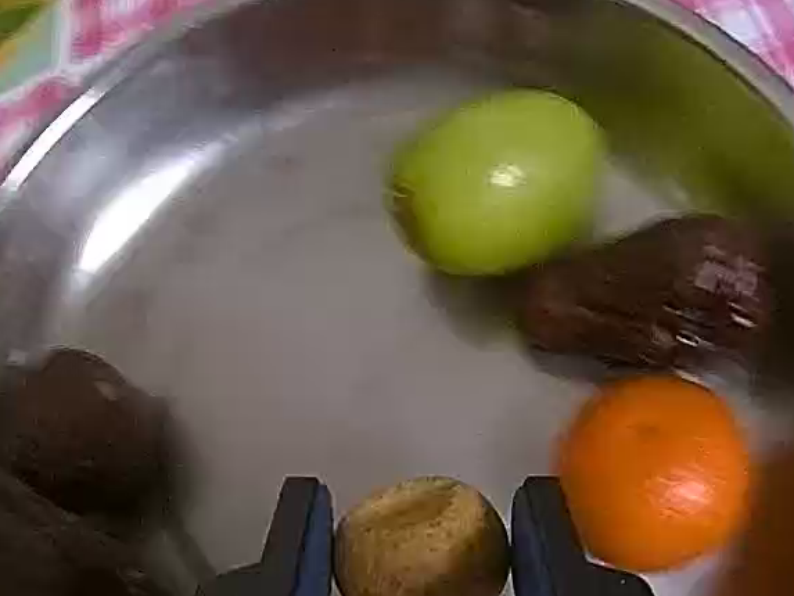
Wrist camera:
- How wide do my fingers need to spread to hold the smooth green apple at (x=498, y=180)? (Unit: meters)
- 0.051 meters.
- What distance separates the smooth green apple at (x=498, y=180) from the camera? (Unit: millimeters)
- 178 millimeters.
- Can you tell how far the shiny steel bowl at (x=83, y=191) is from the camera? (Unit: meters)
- 0.222 meters.
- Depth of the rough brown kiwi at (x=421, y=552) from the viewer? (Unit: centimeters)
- 11.6 centimeters.
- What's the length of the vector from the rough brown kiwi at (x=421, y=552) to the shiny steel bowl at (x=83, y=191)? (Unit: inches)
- 6.0 inches.
